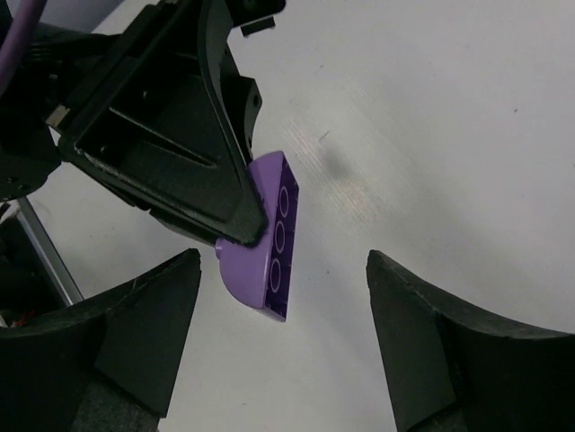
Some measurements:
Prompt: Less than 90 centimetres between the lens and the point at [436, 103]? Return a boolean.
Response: true

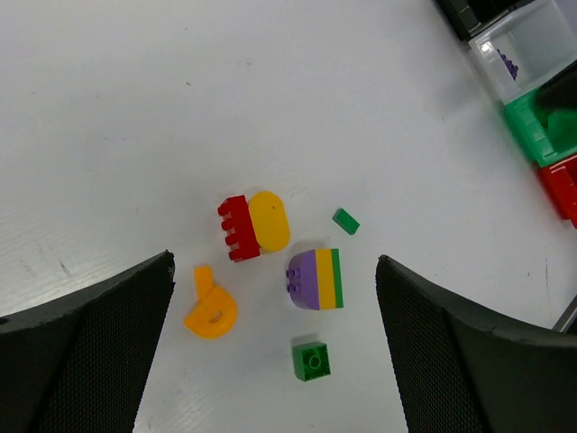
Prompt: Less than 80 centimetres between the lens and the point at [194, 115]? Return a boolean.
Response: true

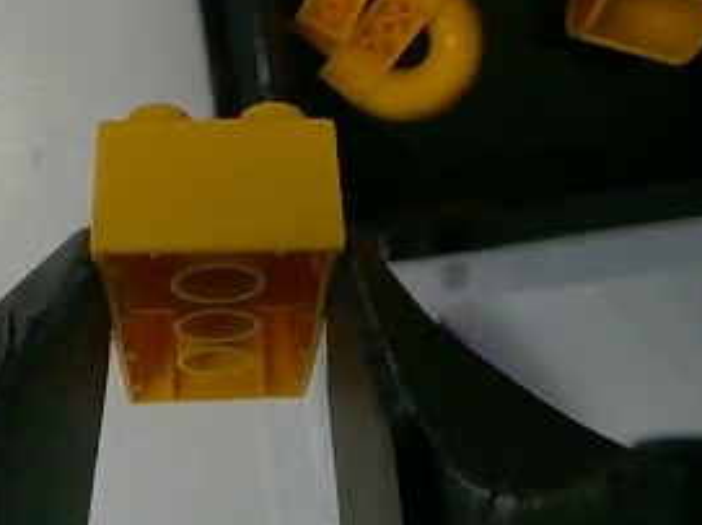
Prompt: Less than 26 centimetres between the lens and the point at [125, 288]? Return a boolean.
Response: true

